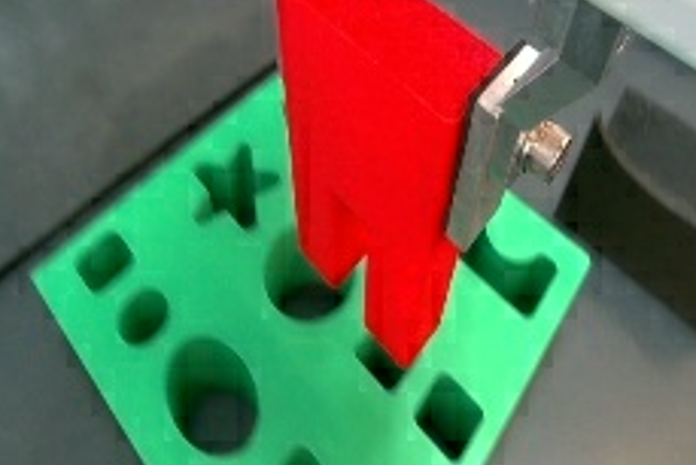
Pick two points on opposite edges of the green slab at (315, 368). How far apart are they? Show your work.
True size ≈ 23.9 cm
Edges: (76, 237), (483, 461)
Apparent size = √((483 - 76)² + (461 - 237)²) = 465 px
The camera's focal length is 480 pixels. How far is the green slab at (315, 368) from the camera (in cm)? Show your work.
Distance from the camera = focal length × true size / apparent size = 480 × 23.9 / 465 = 24.7 cm
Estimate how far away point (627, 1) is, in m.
0.064
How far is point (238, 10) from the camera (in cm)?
40.6
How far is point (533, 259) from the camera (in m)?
0.280
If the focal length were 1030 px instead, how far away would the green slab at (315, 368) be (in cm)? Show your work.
Distance from the camera = focal length × true size / apparent size = 1030 × 23.9 / 465 = 52.9 cm
